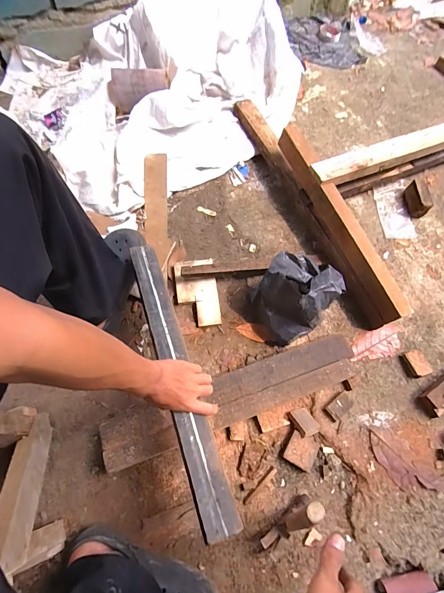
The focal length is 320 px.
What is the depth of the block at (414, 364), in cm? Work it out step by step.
Edge pixels: (409, 351), (422, 377)
True size: about 6.7 cm
Size in pixels = sqrt((422 - 409)^2 + (377 - 351)^2) = 29 px
Distance = focal length * true size / size in pixels = 320 * 6.7 / 29 = 73.9 cm
